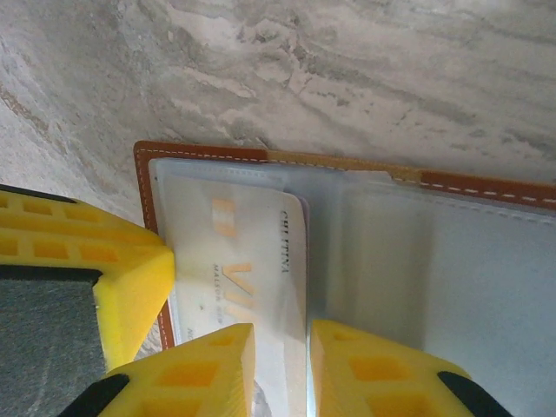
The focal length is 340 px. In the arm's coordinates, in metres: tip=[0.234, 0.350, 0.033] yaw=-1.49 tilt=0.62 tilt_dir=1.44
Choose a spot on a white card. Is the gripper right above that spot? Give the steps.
White card: at (248, 261)
Spot straight below the gripper: (295, 324)
Gap right in the image ≈ -0.017 m
Gap up in the image ≈ 0.016 m
Image right, in the arm's axes = (cos(yaw), sin(yaw)) = (cos(-1.49), sin(-1.49)) = (0.081, -0.997)
Image up, in the arm's axes = (-sin(yaw), cos(yaw)) = (0.997, 0.081)
Move = gap right · image right + gap up · image up = -0.017 · (0.081, -0.997) + 0.016 · (0.997, 0.081) = (0.015, 0.018) m
New position = tip + move = (0.234, 0.350) + (0.015, 0.018) = (0.249, 0.368) m
Length of the move = √(0.015² + 0.018²) = 0.023 m
Lined up (within 0.02 m)? 0.023 ≥ 0.02, so no
